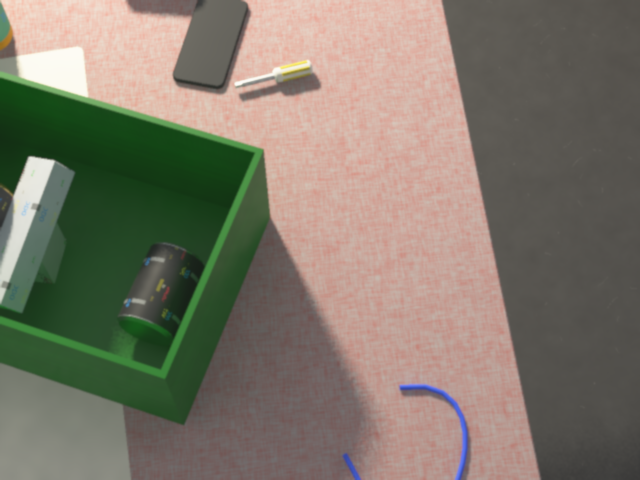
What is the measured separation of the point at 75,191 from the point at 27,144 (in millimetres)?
99

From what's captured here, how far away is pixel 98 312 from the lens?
4.353 ft

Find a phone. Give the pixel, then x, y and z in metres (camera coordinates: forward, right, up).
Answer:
(210, 43), at (1.508, -0.157, 0.281)

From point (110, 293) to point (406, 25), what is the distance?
57.9cm

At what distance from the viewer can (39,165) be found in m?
1.279

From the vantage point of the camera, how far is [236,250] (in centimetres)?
125.7

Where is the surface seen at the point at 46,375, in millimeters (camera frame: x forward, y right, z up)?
(1276, -332, -164)

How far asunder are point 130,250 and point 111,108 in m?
0.199

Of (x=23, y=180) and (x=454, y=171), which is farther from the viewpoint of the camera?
(x=454, y=171)

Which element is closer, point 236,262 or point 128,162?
point 236,262

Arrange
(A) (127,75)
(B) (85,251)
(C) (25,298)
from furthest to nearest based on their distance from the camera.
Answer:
(A) (127,75), (B) (85,251), (C) (25,298)

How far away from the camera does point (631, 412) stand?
7.201ft

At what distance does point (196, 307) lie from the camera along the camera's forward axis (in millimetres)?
1152

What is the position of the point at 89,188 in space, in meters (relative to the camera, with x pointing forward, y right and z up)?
(1.407, -0.308, 0.069)

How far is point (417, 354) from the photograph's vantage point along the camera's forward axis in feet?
4.276

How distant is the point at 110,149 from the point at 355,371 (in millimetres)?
424

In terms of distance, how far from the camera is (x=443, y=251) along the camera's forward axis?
1.367m

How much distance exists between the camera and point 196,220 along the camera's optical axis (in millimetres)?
1385
